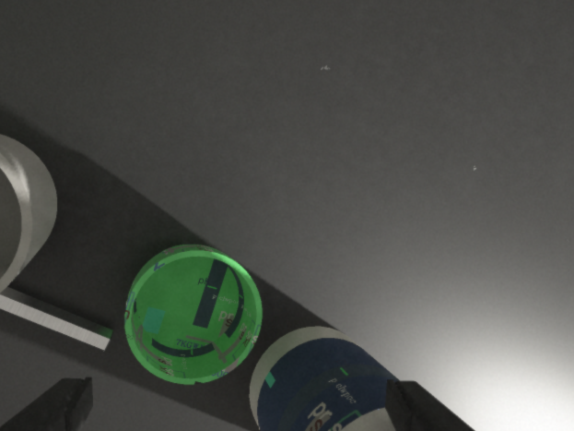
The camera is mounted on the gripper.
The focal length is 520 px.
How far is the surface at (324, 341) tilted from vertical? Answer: Roughly 1°.
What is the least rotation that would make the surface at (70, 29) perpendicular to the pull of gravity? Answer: Roughly 0°.
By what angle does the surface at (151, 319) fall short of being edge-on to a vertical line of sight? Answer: Roughly 90°.
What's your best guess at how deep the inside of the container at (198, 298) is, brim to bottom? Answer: Roughly 2.4 centimeters.
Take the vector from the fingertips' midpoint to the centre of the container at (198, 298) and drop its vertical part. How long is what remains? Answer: Roughly 1.0 centimeters.
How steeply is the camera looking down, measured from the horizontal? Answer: Roughly 72°.
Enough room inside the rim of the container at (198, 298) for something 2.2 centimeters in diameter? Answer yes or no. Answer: Yes.
